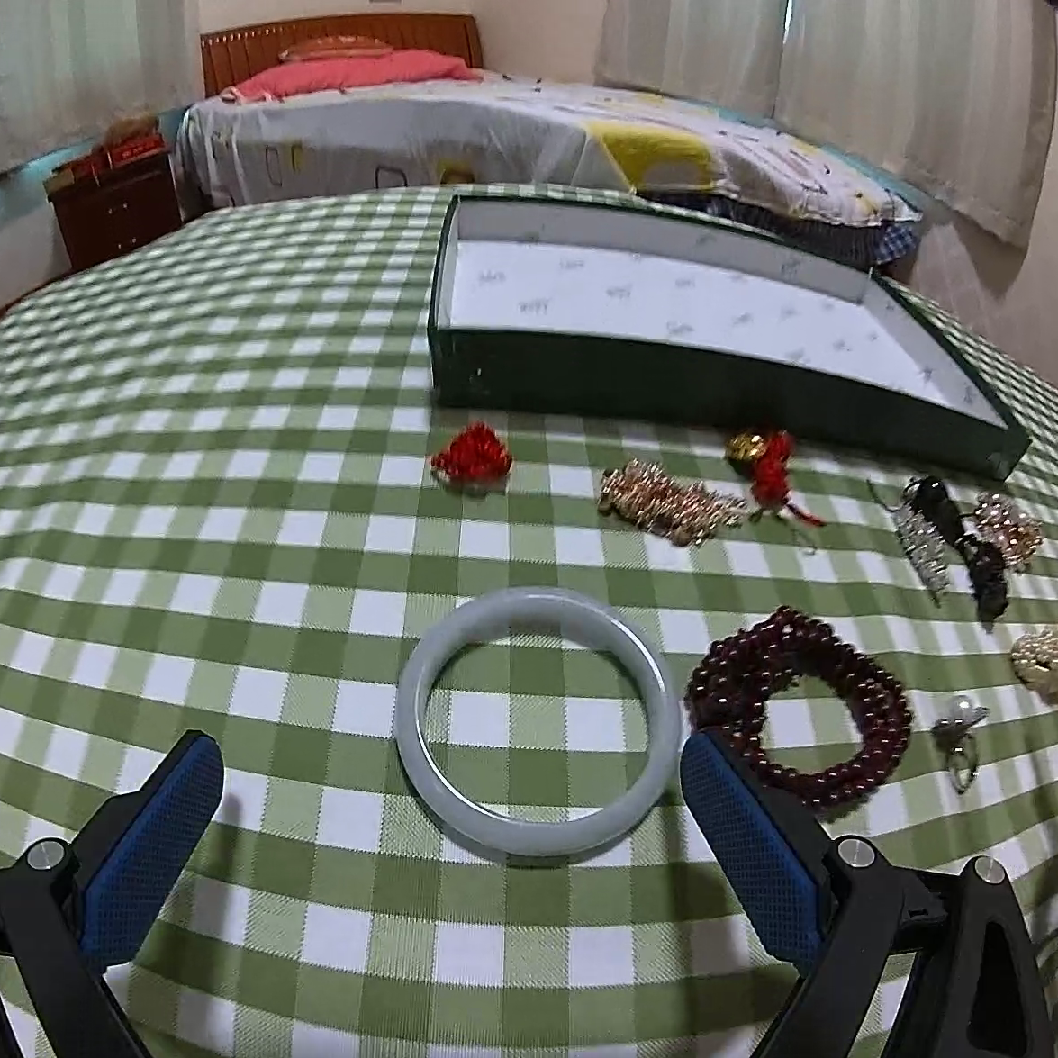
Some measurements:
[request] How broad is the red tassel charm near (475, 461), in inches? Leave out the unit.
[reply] 0.9
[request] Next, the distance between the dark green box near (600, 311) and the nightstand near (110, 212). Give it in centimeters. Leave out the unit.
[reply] 205.8
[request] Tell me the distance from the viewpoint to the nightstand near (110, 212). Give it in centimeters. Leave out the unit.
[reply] 135.7
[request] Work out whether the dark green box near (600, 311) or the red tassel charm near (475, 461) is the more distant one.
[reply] dark green box
